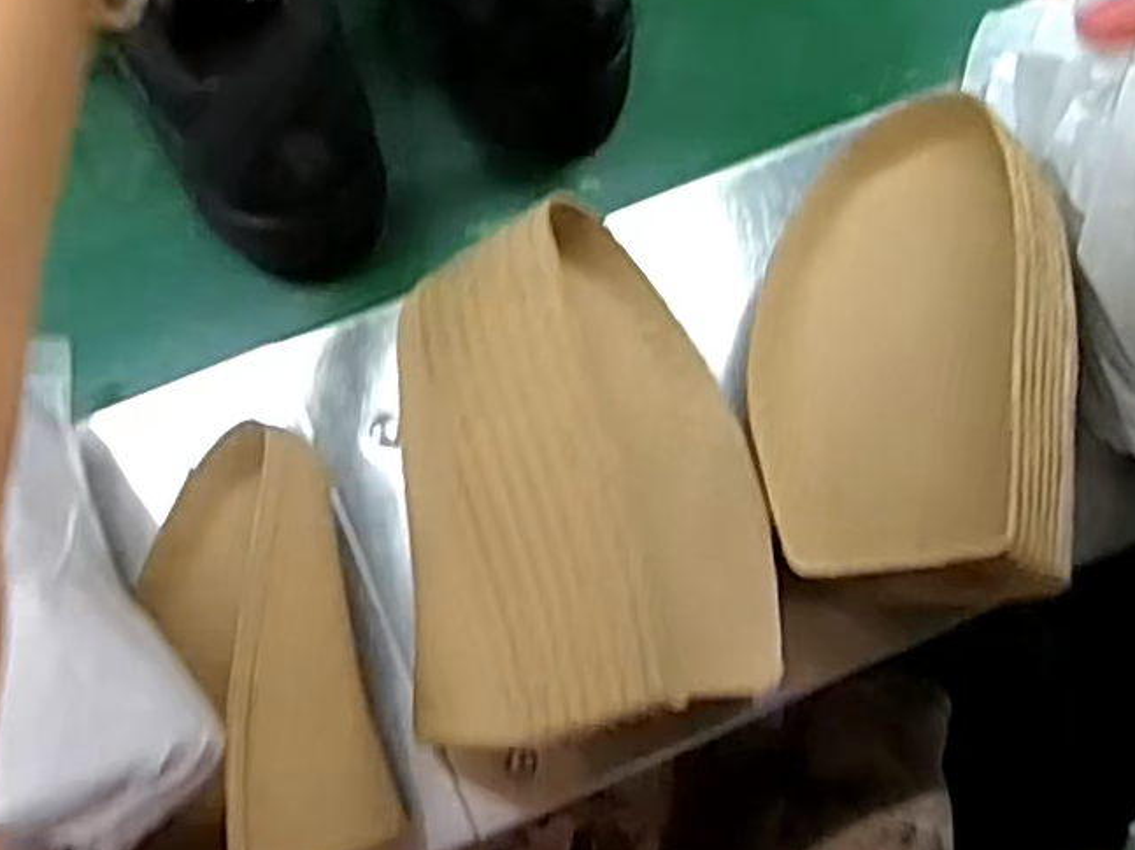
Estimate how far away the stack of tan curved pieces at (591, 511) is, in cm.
42.3
